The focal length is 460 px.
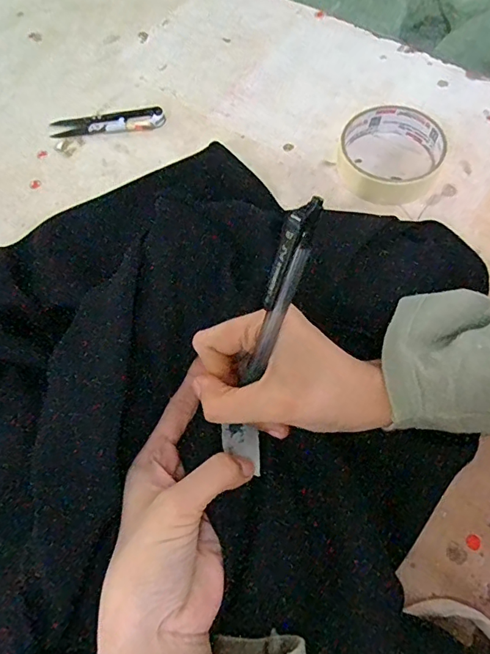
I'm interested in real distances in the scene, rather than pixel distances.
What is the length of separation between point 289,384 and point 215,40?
0.394m

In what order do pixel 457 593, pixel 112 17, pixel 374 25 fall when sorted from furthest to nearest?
1. pixel 374 25
2. pixel 112 17
3. pixel 457 593

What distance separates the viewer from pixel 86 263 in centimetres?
35.5

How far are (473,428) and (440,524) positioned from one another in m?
0.060

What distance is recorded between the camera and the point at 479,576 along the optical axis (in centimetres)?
25.7

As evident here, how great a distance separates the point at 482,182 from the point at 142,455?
0.330 meters

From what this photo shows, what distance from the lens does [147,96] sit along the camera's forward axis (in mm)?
429

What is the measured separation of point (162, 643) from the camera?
0.669 feet

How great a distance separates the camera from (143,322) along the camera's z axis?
33.7 centimetres

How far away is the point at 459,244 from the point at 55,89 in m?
0.394

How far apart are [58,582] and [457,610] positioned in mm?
214

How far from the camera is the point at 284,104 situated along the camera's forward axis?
16.39 inches

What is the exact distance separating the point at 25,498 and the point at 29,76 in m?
0.400

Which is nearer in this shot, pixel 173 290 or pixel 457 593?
pixel 457 593

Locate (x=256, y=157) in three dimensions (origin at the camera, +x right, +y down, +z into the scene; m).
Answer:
(0.010, -0.146, 0.396)

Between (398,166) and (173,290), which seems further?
(398,166)

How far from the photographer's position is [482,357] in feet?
0.842

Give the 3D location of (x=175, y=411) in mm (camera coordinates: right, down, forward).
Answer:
(-42, 51, 275)

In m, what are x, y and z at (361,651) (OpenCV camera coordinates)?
(0.063, 0.175, 0.248)

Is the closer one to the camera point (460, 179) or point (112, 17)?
point (460, 179)

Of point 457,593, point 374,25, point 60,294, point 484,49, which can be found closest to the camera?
point 457,593

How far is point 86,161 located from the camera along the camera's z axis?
40.3cm

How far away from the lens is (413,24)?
2.572 feet
